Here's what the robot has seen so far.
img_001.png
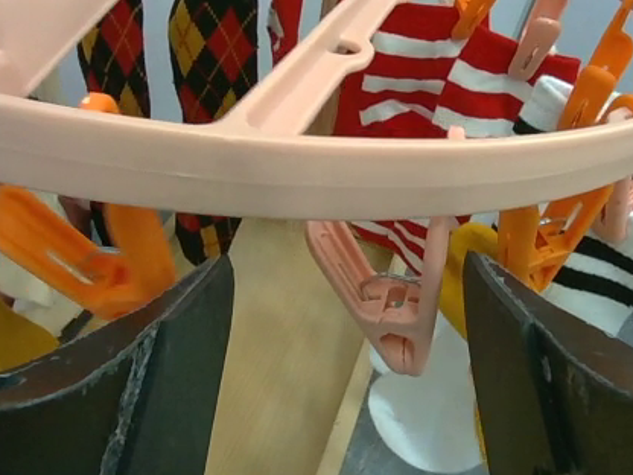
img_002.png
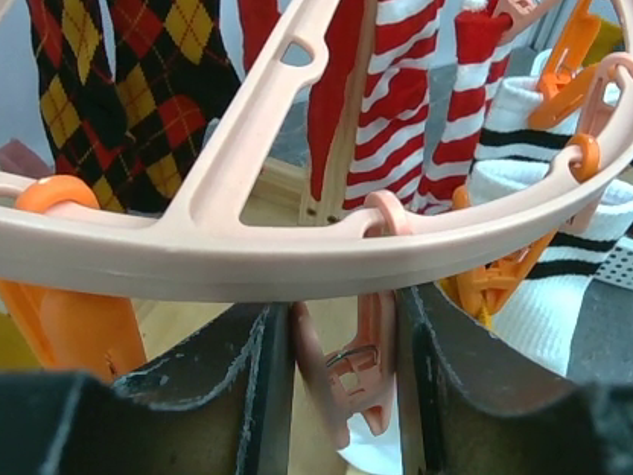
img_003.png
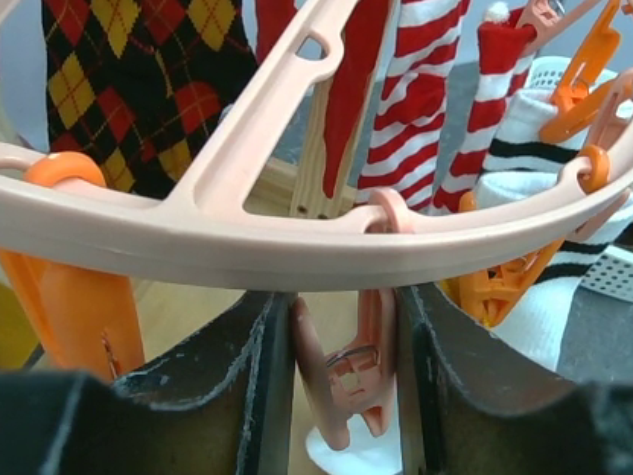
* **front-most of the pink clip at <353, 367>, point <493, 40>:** the pink clip at <353, 367>
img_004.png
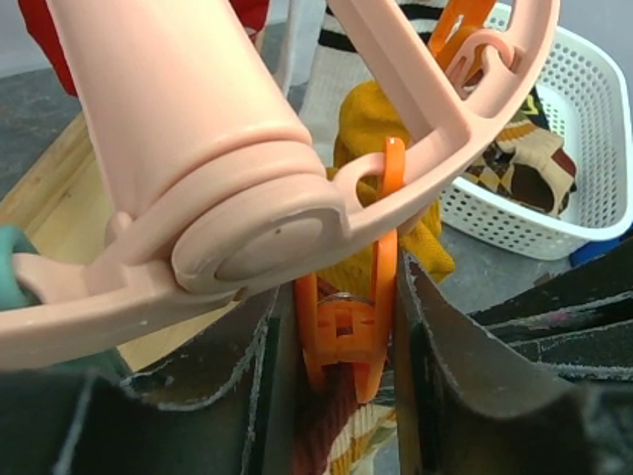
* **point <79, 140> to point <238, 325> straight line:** 19.0 inches
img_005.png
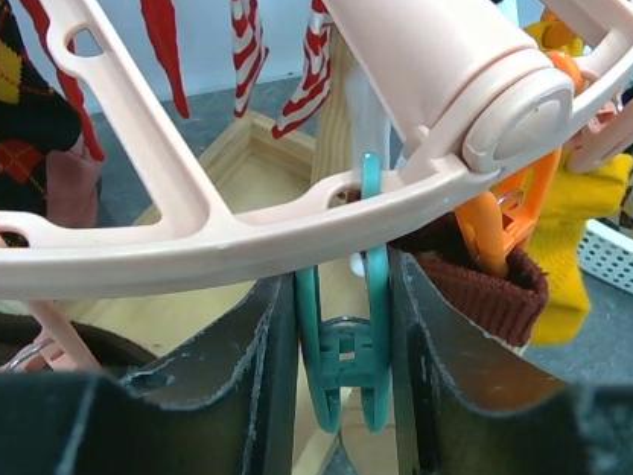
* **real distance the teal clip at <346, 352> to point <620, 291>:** 21.0 inches
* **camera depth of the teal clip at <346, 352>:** 5.1 inches
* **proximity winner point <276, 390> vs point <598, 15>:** point <276, 390>
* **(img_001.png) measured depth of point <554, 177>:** 5.2 inches
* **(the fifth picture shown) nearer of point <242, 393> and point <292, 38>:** point <242, 393>
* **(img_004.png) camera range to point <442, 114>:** 4.6 inches
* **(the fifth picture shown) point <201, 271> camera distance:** 3.9 inches
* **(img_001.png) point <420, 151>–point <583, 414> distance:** 2.3 inches
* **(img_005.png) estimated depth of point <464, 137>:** 4.3 inches
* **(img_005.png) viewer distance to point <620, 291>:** 22.6 inches
